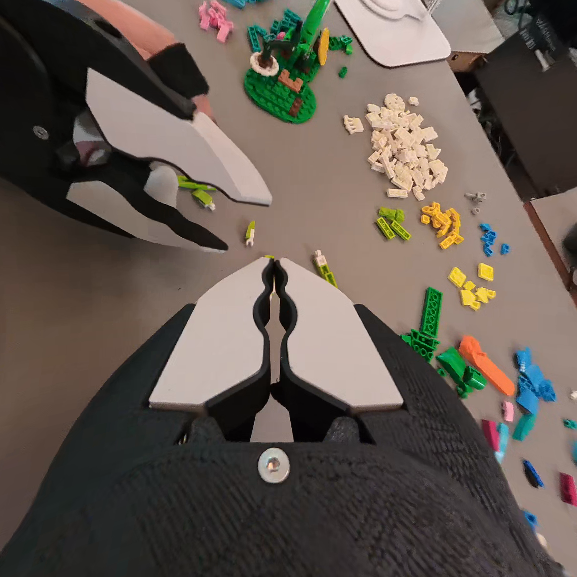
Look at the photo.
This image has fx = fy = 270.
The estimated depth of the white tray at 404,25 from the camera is 37.9 centimeters.
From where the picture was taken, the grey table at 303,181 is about 26.4 centimeters away.
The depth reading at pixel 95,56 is 9.6 centimeters.
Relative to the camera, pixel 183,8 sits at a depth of 26.5 centimeters.
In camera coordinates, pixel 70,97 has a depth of 11.2 centimeters.
